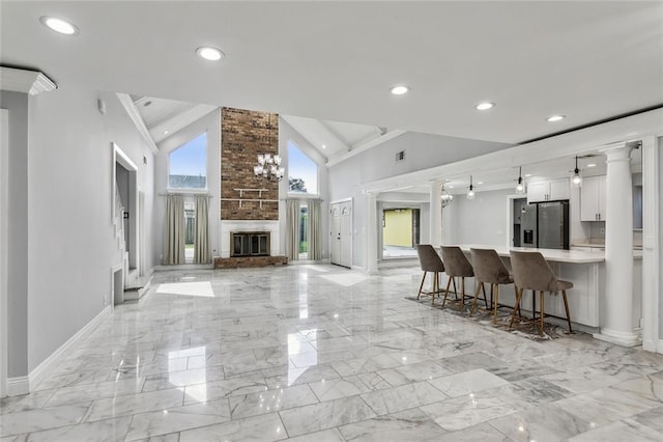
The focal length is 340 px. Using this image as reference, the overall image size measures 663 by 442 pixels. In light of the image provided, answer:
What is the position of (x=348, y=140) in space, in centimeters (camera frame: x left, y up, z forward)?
(-49, 229, 970)

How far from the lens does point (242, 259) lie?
10.2 m

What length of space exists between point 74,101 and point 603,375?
5.60 metres

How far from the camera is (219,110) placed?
1035 centimetres

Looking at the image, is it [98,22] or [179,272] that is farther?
[179,272]

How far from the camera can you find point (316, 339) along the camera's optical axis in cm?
376

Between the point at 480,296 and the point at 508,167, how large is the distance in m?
2.11

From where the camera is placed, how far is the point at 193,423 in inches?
84.3

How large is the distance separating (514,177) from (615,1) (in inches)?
249

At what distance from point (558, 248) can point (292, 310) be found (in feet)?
18.7

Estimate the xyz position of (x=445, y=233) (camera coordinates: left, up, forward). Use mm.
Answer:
(-3680, -416, 10922)

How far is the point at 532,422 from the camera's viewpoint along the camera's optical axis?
2.16 m

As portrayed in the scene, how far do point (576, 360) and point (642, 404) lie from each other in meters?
0.79

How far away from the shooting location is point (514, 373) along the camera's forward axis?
2.89m

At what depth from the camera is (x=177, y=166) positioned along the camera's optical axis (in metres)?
10.2

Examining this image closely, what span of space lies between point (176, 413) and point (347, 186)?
833 centimetres

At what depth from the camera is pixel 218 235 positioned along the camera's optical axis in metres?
10.3

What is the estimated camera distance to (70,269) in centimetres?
347

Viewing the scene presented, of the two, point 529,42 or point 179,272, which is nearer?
point 529,42

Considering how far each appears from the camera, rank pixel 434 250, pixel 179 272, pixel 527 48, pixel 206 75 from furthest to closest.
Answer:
pixel 179 272 → pixel 434 250 → pixel 206 75 → pixel 527 48

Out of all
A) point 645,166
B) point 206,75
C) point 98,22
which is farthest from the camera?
point 645,166

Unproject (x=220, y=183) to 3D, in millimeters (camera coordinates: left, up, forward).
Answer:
(3365, 1142, 10266)

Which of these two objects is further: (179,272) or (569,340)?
(179,272)
